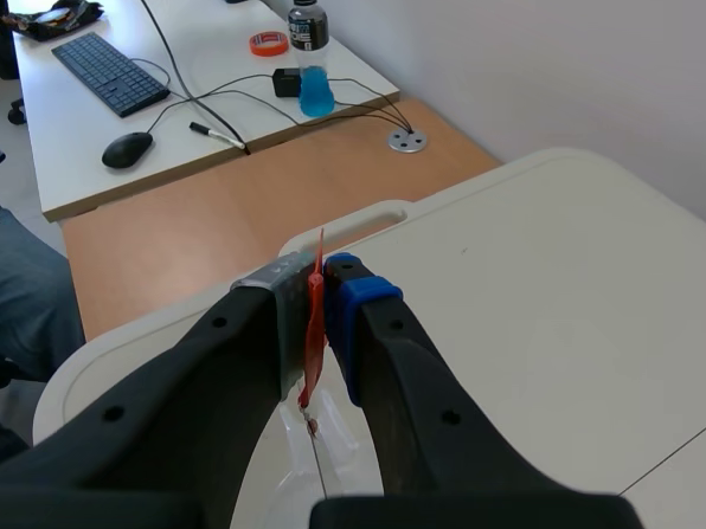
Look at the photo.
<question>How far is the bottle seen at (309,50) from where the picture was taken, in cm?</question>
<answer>The camera is 83.1 centimetres from the bottle seen at (309,50).</answer>
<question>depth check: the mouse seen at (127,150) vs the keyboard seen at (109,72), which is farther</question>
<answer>Farther: the keyboard</answer>
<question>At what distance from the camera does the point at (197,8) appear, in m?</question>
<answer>Roughly 1.318 metres from the viewpoint.</answer>
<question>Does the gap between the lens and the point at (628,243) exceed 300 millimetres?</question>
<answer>Yes.</answer>
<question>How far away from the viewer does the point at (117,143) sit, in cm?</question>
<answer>Approximately 84.9 centimetres.</answer>
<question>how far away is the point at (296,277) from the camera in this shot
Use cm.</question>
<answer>The depth is 11.3 centimetres.</answer>
